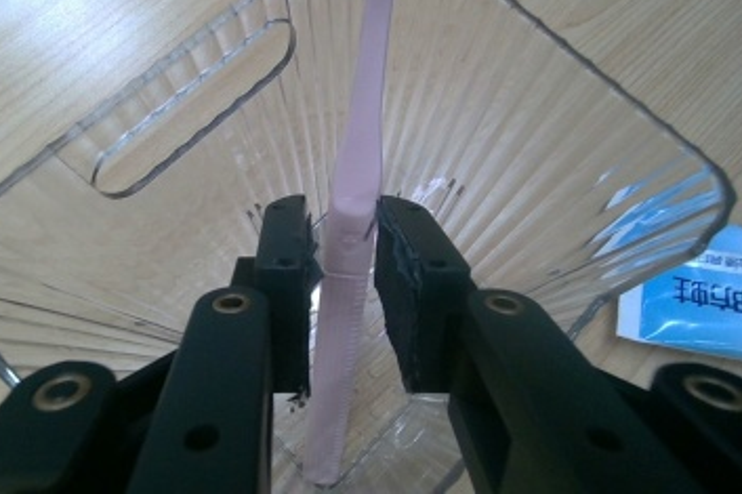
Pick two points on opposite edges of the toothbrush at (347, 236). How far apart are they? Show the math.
True size ≈ 1.0 cm
Edges: (325, 234), (373, 239)
Apparent size = √((373 − 325)² + (239 − 234)²) = 48 px
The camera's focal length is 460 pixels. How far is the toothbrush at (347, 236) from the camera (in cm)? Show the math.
Depth = focal length × true size / apparent size = 460 × 1.0 / 48 = 9.6 cm
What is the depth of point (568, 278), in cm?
18.1
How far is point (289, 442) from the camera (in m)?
0.16
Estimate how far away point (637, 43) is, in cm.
21.5
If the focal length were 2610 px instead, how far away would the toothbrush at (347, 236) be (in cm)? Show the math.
Depth = focal length × true size / apparent size = 2610 × 1.0 / 48 = 54.4 cm
